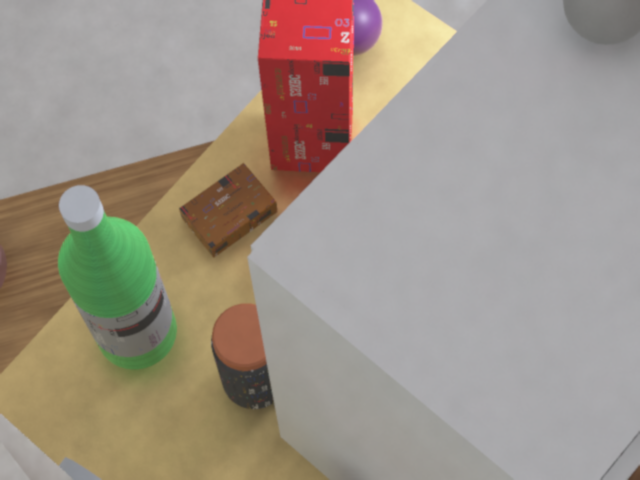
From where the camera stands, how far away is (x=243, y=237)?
134.8cm

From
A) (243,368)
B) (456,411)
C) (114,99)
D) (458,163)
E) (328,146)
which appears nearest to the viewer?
(456,411)

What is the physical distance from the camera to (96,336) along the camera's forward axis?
4.048 feet

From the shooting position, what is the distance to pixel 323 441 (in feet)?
3.74

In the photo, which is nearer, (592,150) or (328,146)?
(592,150)

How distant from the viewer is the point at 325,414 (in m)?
1.05

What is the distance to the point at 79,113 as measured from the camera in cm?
230.9

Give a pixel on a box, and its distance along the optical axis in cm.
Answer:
(228, 210), 133.0 cm

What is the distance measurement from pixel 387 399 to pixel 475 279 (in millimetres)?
95

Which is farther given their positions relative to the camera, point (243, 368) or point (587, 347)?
point (243, 368)

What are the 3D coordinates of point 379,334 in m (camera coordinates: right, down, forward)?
(0.035, 0.056, 0.833)

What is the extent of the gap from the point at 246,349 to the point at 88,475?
0.16 metres

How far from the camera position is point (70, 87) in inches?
91.64

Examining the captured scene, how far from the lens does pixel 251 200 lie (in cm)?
133.3

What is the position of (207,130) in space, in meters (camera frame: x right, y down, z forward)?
(-0.184, -0.179, 2.294)

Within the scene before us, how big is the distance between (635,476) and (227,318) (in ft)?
1.16

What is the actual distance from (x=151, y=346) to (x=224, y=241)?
0.13 metres

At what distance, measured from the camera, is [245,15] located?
2372mm
